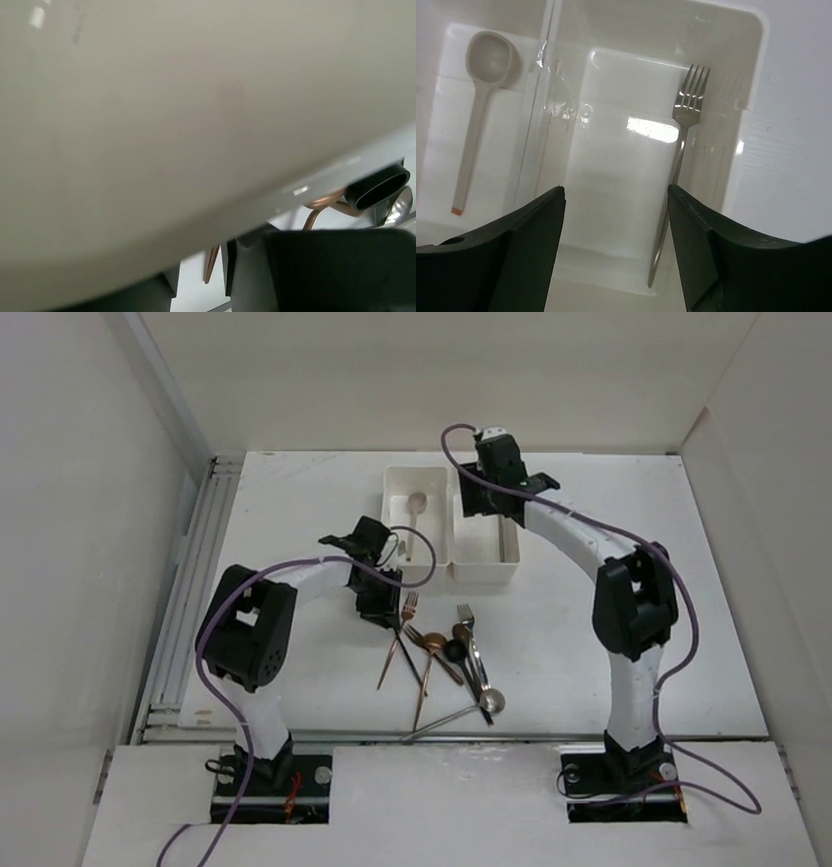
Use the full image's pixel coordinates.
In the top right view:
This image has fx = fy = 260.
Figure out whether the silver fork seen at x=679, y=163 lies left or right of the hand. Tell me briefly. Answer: Going by the photo, right.
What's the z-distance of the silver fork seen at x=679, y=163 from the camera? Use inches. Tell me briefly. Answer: Estimated at 10.0 inches.
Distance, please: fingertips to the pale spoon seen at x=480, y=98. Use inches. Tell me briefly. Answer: 7.4 inches in a straight line.
